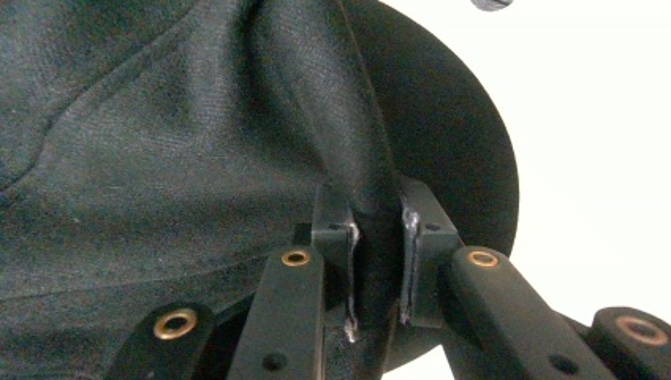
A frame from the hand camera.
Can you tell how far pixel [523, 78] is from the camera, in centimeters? 35.0 cm
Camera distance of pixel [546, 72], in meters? 0.344 m
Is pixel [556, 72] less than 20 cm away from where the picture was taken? no
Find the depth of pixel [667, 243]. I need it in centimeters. 31.5 cm
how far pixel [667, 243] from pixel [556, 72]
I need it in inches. 7.4 in
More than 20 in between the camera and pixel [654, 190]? no
